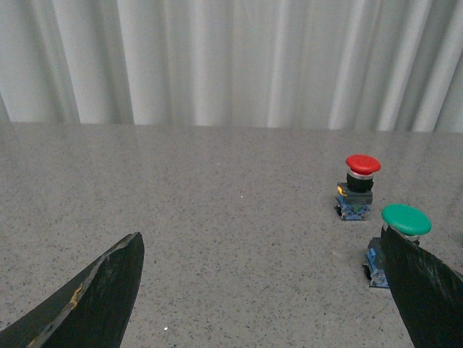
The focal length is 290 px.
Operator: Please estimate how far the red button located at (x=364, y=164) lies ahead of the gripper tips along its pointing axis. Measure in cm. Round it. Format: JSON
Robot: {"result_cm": 21}
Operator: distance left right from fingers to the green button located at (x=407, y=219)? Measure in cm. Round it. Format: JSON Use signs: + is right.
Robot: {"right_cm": 14}
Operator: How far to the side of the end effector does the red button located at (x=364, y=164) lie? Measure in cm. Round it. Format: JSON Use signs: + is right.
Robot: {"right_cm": 14}
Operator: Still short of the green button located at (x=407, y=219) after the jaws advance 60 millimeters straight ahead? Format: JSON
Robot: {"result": true}
